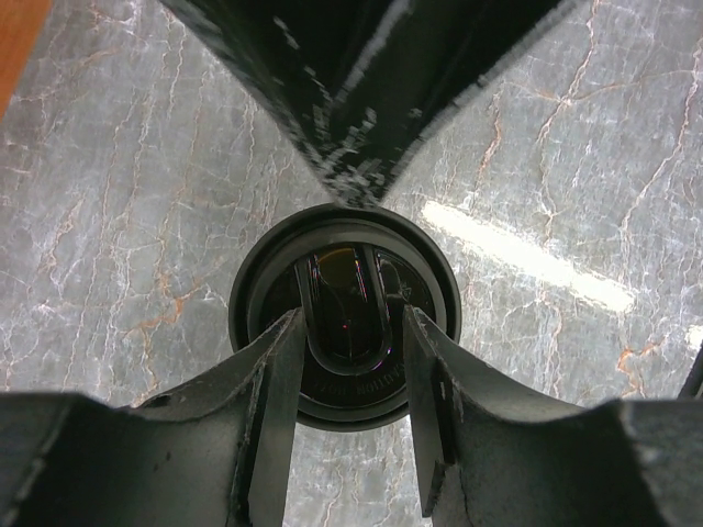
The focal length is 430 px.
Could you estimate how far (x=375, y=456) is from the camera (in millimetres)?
258

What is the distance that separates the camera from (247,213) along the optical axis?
0.26 meters

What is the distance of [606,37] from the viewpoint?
0.855 feet

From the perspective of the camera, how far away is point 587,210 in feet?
0.85

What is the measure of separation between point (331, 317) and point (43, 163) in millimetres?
229

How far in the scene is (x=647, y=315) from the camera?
25.8cm

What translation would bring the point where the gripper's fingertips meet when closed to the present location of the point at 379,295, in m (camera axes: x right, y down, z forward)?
(0.009, -0.008, 0.004)

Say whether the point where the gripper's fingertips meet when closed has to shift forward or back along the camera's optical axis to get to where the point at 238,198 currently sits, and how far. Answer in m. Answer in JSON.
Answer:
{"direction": "forward", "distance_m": 0.112}

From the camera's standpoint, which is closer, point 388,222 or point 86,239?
point 388,222

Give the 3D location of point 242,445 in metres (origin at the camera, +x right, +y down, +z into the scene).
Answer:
(-0.019, 0.030, 0.072)

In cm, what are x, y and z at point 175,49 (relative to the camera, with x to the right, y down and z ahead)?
(-11.3, -13.3, 26.3)

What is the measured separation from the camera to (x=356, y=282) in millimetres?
154

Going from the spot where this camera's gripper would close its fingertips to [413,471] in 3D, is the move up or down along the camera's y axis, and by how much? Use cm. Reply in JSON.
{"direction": "down", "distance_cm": 10.5}

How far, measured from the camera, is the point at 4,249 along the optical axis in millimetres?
262

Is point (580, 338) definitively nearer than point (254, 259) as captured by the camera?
No

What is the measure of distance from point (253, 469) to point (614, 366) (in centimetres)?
25.1

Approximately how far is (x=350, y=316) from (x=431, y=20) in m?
0.10

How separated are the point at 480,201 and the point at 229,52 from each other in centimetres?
21.4

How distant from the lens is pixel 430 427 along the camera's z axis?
95 mm

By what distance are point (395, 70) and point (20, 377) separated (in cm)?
29.9

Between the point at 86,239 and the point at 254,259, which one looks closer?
the point at 254,259

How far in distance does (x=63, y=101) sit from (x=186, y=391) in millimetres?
267

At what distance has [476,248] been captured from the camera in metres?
0.26

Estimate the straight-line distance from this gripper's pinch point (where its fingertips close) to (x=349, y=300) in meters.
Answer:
0.008

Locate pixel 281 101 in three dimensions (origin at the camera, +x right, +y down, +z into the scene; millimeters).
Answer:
(-14, -30, 79)
